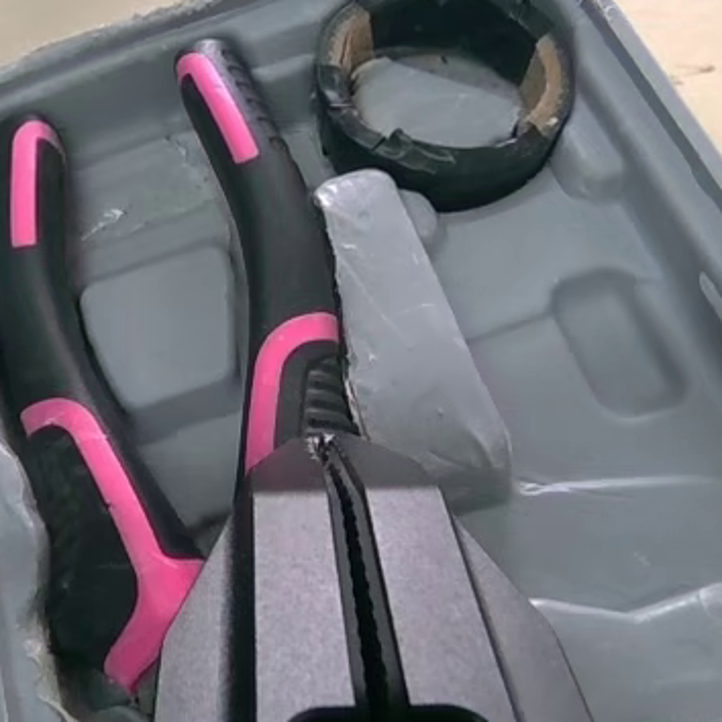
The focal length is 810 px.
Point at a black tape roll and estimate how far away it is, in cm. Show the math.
Position in the image: (439, 9)
Endpoints: (321, 39), (560, 132)
Apparent size = sqrt((560 - 321)^2 + (132 - 39)^2) = 256 px
True size: about 4.5 cm
Depth = focal length * true size / apparent size = 810 * 4.5 / 256 = 14.2 cm
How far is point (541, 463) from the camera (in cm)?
11.8
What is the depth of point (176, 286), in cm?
14.3
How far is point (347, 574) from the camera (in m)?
0.07
